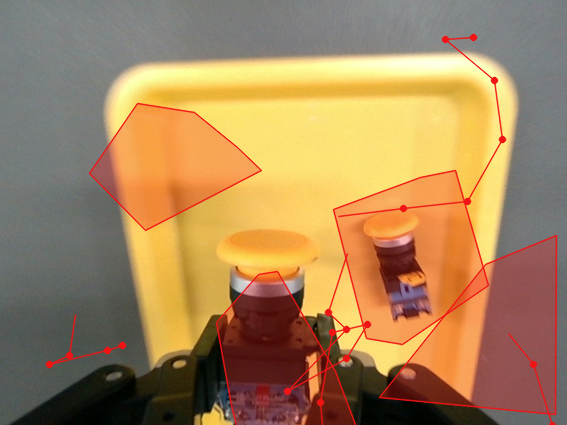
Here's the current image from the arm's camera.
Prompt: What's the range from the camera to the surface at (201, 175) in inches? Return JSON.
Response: {"result_in": 10.8}

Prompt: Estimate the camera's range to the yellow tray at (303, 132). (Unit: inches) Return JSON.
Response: {"result_in": 10.2}

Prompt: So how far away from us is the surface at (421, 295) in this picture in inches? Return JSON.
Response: {"result_in": 9.9}

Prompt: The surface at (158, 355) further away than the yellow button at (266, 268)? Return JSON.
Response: {"result": true}

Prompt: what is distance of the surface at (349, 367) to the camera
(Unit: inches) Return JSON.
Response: {"result_in": 4.5}

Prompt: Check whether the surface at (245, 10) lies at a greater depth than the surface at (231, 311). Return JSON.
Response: {"result": false}

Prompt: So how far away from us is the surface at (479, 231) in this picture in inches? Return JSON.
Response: {"result_in": 9.6}

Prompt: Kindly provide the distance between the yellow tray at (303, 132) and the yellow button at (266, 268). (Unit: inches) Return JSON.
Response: {"result_in": 5.9}

